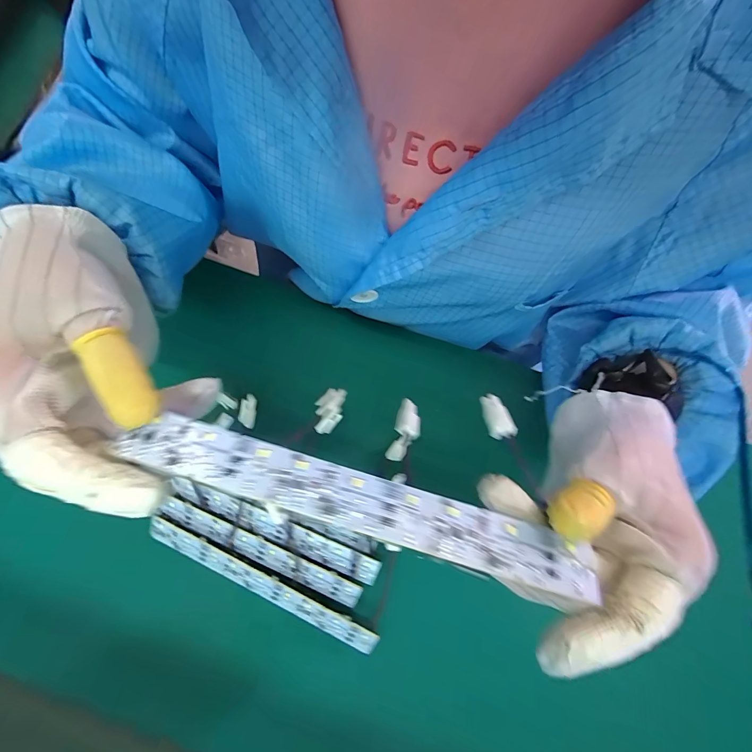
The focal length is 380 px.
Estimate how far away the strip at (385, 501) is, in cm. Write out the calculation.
Edge pixels: (128, 433), (597, 577)
True size ≈ 19.6 cm
Size in pixels = √((597 - 128)² + (577 - 433)²) = 491 px
Depth = focal length · true size / size in pixels = 380 · 19.6 / 491 = 15.2 cm
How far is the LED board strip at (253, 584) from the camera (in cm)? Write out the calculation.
Edge pixels: (151, 522), (374, 645)
True size ≈ 19.8 cm
Size in pixels = √((374 - 151)² + (645 - 522)²) = 255 px
Depth = focal length · true size / size in pixels = 380 · 19.8 / 255 = 29.5 cm
